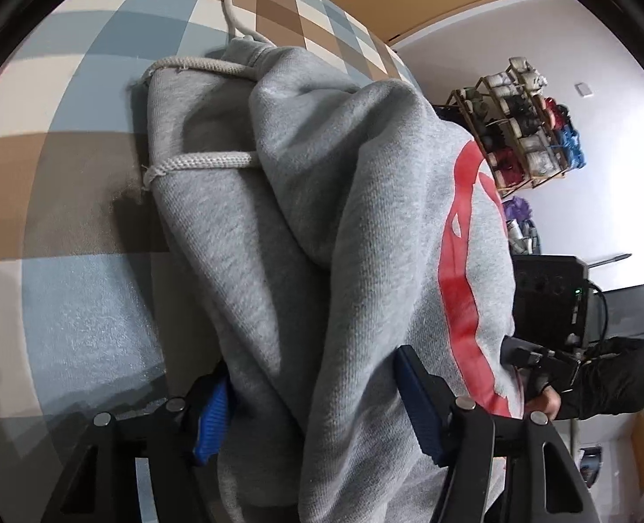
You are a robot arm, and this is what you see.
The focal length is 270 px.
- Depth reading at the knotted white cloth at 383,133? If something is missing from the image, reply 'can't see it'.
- can't see it
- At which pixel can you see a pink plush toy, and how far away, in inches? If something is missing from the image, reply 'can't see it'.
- can't see it
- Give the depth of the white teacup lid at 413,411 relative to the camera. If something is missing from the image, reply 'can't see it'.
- can't see it
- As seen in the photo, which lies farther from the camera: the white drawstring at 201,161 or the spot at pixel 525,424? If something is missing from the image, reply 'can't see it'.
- The white drawstring at 201,161 is farther.
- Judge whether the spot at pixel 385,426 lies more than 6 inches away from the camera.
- no
